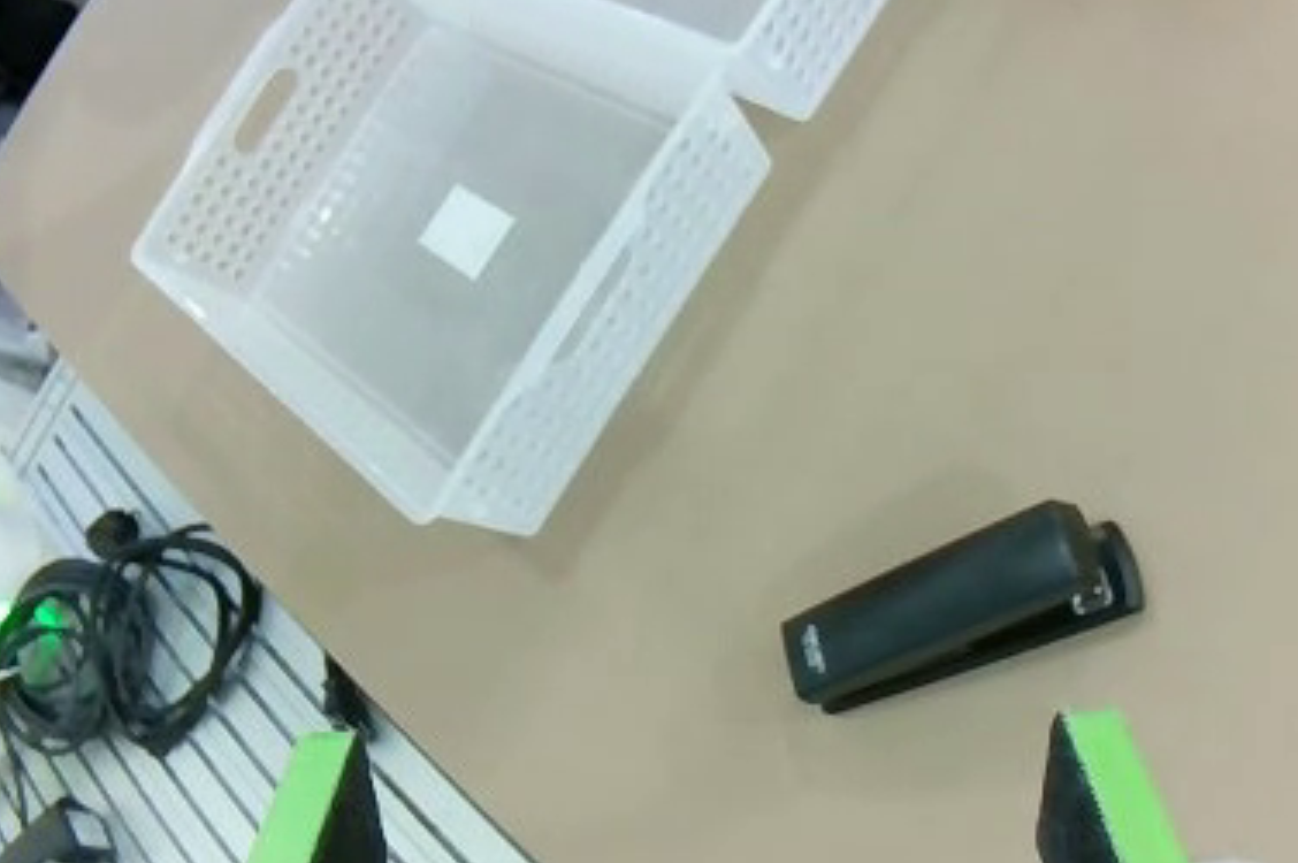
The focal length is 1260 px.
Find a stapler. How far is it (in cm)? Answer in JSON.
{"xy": [961, 605], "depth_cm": 38.3}
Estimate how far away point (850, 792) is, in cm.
42.8
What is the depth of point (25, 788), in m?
0.837
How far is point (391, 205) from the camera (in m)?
0.640
